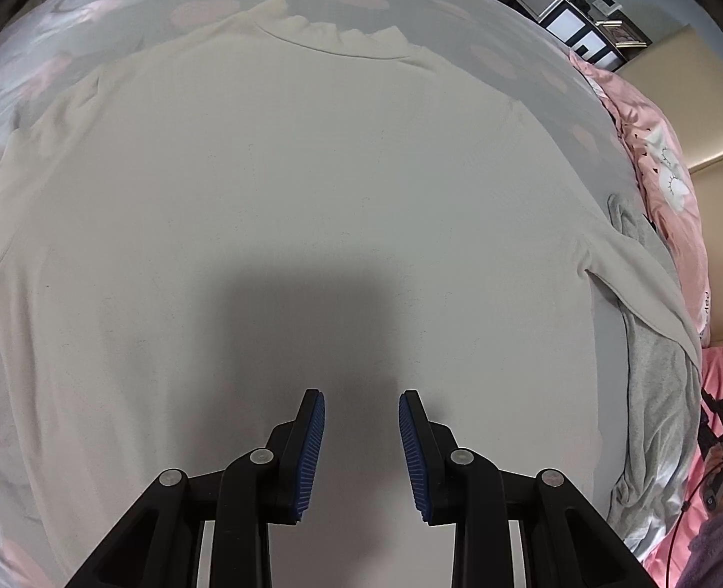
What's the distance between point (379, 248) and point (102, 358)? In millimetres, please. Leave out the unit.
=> 154
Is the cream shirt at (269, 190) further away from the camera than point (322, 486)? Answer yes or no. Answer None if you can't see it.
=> yes
